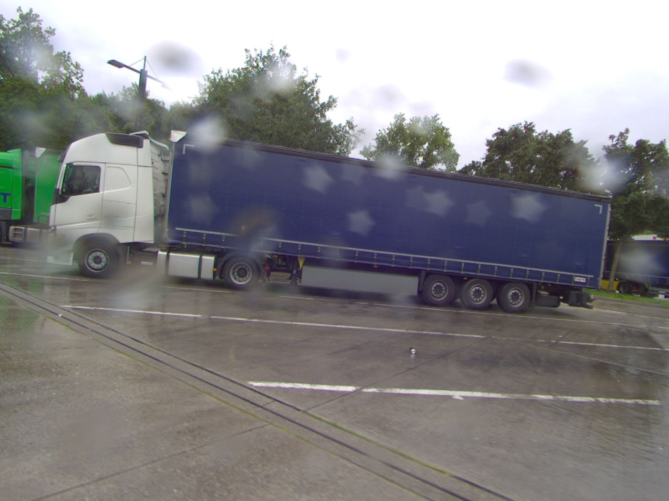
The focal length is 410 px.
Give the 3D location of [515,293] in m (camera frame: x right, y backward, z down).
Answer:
(5.80, -12.84, 1.33)

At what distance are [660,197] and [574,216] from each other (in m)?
17.6

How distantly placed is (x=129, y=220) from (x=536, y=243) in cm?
1194

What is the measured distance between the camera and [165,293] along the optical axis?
1019cm

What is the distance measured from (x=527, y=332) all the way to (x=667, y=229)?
22379 millimetres

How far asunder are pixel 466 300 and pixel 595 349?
4.60 metres

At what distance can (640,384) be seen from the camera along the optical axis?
5883 millimetres

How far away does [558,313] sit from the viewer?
13532 millimetres

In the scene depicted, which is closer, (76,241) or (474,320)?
(474,320)

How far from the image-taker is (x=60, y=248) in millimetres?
11343

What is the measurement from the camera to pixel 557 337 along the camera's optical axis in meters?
9.15

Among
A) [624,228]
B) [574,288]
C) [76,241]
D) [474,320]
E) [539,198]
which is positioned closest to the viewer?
[474,320]

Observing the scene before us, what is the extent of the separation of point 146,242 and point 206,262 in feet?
6.04

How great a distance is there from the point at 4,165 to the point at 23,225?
2.39 meters

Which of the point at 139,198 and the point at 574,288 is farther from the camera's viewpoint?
the point at 574,288

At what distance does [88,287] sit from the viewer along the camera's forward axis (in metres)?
9.67

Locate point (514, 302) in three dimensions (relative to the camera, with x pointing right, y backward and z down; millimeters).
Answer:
(5764, -12841, 1626)

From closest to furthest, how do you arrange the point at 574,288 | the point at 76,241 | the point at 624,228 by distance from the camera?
the point at 76,241, the point at 574,288, the point at 624,228

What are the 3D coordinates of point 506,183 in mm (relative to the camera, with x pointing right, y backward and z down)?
(5286, -12407, -1977)

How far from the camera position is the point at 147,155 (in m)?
11.5

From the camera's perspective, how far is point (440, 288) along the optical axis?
40.8 feet

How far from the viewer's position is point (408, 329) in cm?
836
